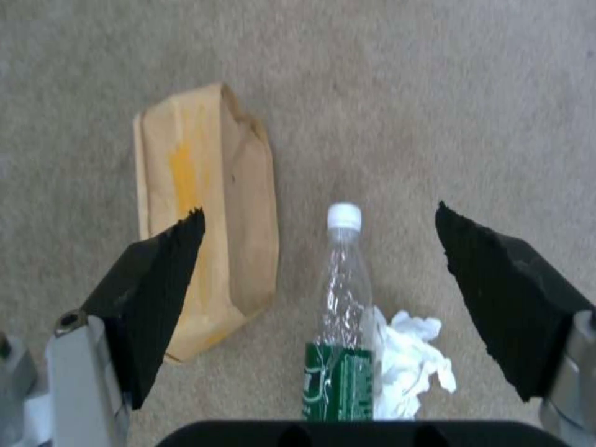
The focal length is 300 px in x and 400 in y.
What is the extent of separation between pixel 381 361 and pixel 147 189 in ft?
0.73

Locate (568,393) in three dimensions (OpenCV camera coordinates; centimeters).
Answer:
(6.6, 3.1, 7.3)

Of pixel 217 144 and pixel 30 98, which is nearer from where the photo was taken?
pixel 217 144

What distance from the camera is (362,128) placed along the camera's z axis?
0.34 meters

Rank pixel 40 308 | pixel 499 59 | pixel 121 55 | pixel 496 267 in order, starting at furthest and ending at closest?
pixel 499 59
pixel 121 55
pixel 40 308
pixel 496 267

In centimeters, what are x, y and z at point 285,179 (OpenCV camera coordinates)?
(-1.3, -3.3, 31.6)

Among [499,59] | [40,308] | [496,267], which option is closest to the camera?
[496,267]

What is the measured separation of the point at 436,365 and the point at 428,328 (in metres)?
0.03

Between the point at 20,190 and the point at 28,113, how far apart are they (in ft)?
0.20

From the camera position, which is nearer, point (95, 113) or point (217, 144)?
point (217, 144)

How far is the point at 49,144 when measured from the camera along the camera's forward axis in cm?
29.4

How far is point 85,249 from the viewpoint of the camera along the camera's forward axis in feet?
0.93

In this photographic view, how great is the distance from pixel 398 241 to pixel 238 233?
17.3 centimetres

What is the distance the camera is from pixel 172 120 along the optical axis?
233 millimetres

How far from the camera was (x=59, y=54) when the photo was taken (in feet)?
1.02

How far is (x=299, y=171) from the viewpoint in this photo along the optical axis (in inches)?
12.57

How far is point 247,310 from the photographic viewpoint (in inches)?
9.06

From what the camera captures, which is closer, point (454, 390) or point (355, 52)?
point (454, 390)

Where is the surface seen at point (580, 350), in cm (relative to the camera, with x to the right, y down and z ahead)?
(6.6, 2.3, 7.0)

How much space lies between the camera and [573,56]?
0.39 meters

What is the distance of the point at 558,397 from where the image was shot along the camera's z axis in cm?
7.5

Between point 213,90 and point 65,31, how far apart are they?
209 mm

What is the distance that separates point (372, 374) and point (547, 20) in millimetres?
418
